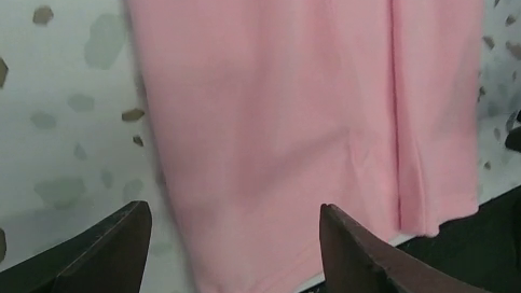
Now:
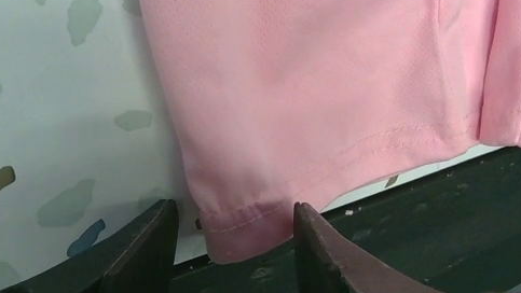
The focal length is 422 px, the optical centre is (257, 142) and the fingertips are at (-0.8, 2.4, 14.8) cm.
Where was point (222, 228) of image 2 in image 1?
out of view
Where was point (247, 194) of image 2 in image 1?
[236, 287]
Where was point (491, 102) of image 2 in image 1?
[404, 204]
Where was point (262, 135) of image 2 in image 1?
[243, 249]
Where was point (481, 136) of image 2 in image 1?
[402, 227]
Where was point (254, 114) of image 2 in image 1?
[237, 236]
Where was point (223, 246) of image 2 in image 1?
out of view
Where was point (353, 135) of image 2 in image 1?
[305, 240]
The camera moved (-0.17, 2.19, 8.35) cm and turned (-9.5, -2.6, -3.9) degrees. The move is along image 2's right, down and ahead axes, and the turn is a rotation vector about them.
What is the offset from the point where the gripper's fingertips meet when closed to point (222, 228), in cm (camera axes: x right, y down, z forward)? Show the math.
Same point in image 1: out of view, so can't triangulate
Depth ≈ 14.4 cm
Right of the camera = (x - centre x) · depth / focal length = (222 - 257) · 14.4 / 422 = -1.2 cm
Down from the camera = (y - centre y) · depth / focal length = (228 - 142) · 14.4 / 422 = 2.9 cm
Offset = (right, down, depth) - fingertips = (-1.2, 2.9, 14.4) - (-0.8, 2.4, 14.8) = (-0.4, 0.5, -0.4) cm
If I closed now, would that point be between the fingertips? yes
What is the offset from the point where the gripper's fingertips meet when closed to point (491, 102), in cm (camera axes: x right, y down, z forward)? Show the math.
Same point in image 1: (404, 204)
Lens distortion: small
Without the rotation = (404, 204) rotated by (9.5, 2.6, 3.9) degrees = (422, 145)
Disparity in x = 422 - 491 = -69 px
Pixels from centre = 422 - 257 = 165 px
Depth = (focal length · move right - pixels from centre · move ahead) / disparity = (422 · (-0.17) - 165 · 8.35) / (-69) = (-71.74 - 1377.75) / (-69) = -1449.49 / (-69) = 21.0 cm
Right of the camera ≈ 11.8 cm
Down from the camera ≈ -2.0 cm
Offset = (right, down, depth) - fingertips = (11.8, -2.0, 21.0) - (-0.8, 2.4, 14.8) = (12.6, -4.4, 6.2) cm
If I closed now, would that point be between the fingertips? no
